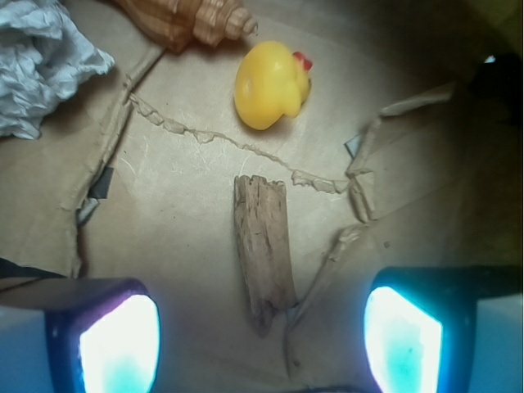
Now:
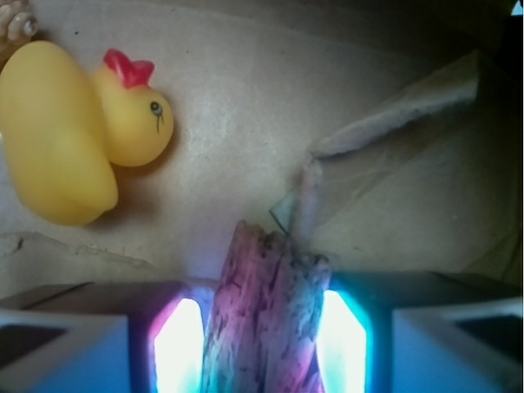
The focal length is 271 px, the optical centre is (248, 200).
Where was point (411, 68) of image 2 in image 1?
[423, 85]
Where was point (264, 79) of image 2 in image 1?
[350, 79]
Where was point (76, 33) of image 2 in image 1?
[258, 36]
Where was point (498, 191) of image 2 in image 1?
[461, 154]
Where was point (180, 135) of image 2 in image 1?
[308, 98]
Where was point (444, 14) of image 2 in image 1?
[446, 59]
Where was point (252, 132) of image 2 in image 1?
[341, 103]
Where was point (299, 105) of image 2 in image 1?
[365, 94]
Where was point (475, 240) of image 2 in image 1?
[446, 177]
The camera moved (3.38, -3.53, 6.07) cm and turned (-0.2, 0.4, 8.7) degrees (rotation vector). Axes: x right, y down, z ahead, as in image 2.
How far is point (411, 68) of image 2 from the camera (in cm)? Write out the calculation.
Match in image 1: (423, 85)
Lens distortion: too large to triangulate
Depth ≈ 6.4 cm
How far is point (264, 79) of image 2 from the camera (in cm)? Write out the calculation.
Match in image 1: (350, 79)
Lens distortion: small
Without the rotation = (350, 79) rotated by (0.2, -0.4, -8.7) degrees = (329, 64)
Disparity in x = 329 - 264 = 65 px
Pixels from centre = 329 - 248 = 81 px
Depth = (focal length × move right - pixels from centre × move ahead) / disparity = (271 × 3.38 - 81 × 6.07) / 65 = (915.98 - 491.67) / 65 = 424.31 / 65 = 6.5 cm
